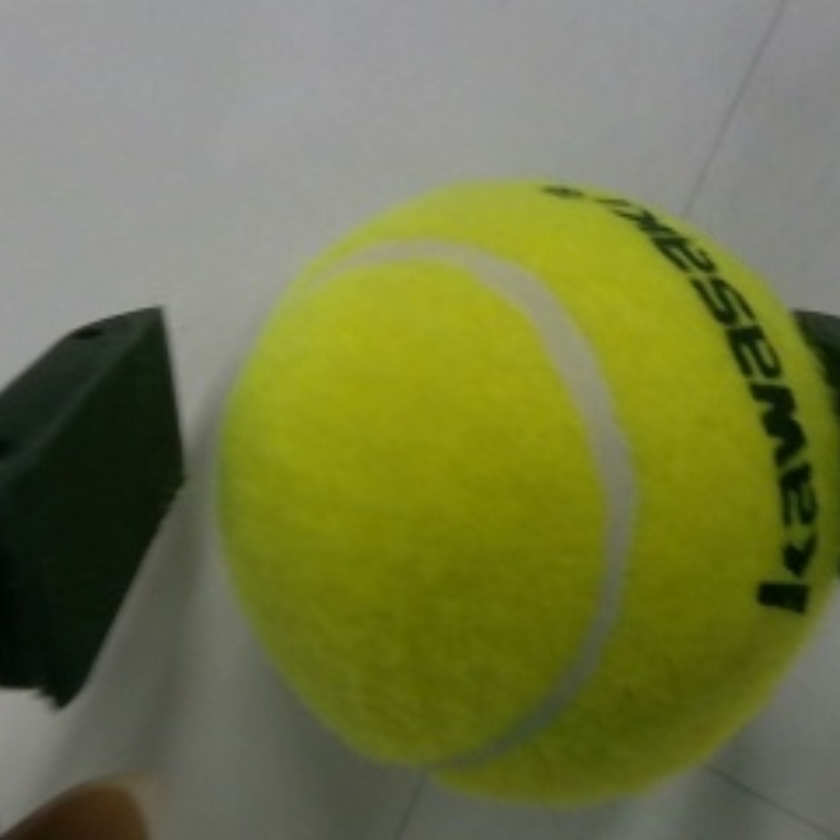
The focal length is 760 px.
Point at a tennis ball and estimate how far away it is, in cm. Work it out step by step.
Location: (533, 481)
Endpoints: (254, 354), (805, 629)
Size in pixels = √((805 - 254)² + (629 - 354)²) = 616 px
Physical size ≈ 5.2 cm
Depth = focal length × physical size / size in pixels = 760 × 5.2 / 616 = 6.4 cm
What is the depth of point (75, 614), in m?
0.074
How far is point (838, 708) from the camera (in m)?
0.126
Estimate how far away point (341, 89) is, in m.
0.138
